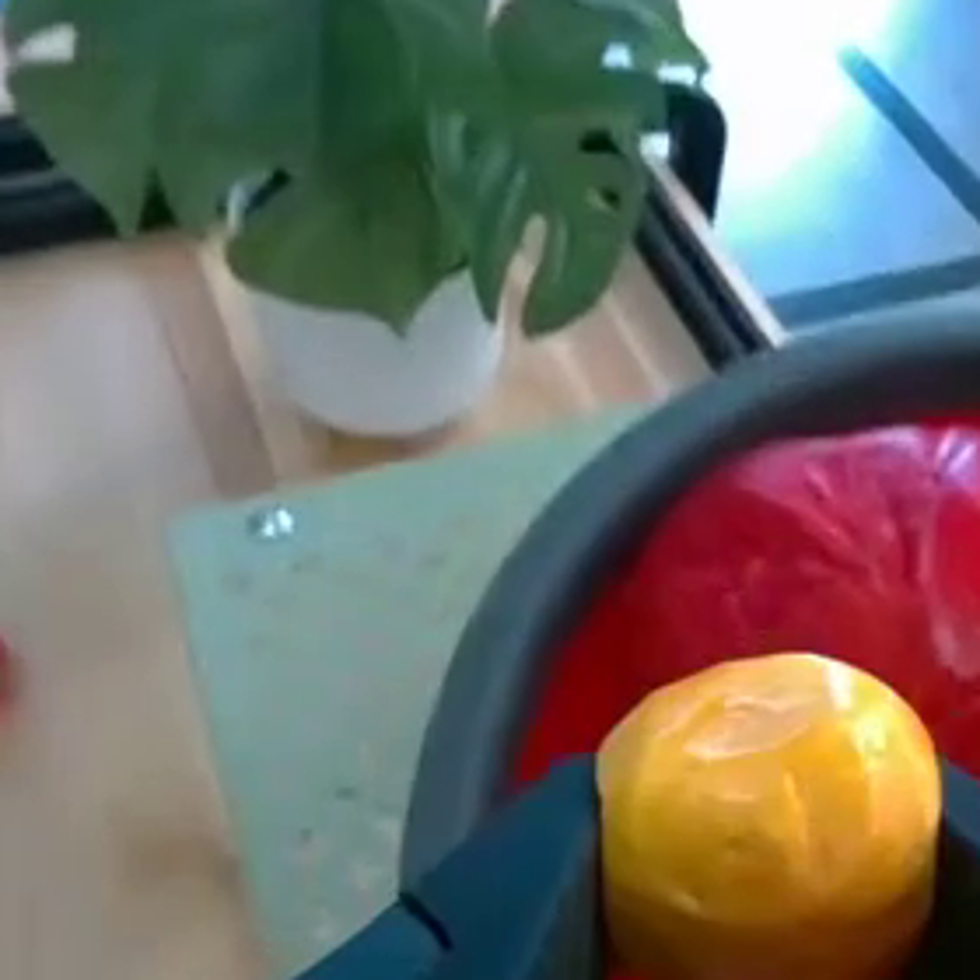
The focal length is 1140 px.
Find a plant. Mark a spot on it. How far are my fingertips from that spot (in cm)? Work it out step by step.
Where the fingertips would meet: pixel (772, 815), depth ≈ 10.9 cm
Plant: pixel (425, 106), depth ≈ 26.8 cm
Ahead = object depth - fingertip depth = 26.8 - 10.9 = 15.9 cm
Right of the fingertips ≈ -6.6 cm
Down from the fingertips ≈ -14.0 cm
Straight-line distance = sqrt(ahead^2 + right^2 + down^2) = sqrt(15.9^2 + (-6.6)^2 + (-14.0)^2) = 22.2 cm
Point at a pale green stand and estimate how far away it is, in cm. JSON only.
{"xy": [337, 572], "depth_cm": 24.8}
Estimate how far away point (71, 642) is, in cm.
38.2
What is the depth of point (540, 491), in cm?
26.5
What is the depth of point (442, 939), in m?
0.07
